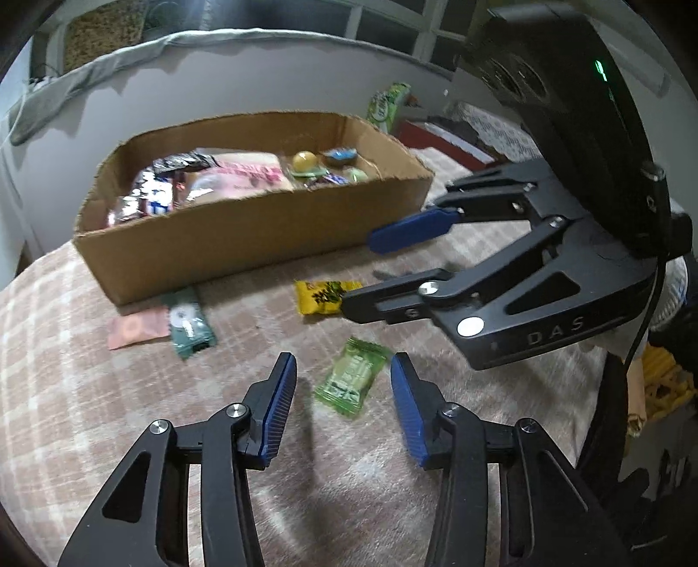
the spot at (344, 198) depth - 159 millimetres
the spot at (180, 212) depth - 111 millimetres
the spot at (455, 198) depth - 138 millimetres
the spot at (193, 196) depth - 142 millimetres
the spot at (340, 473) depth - 108 millimetres
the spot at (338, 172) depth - 270 millimetres
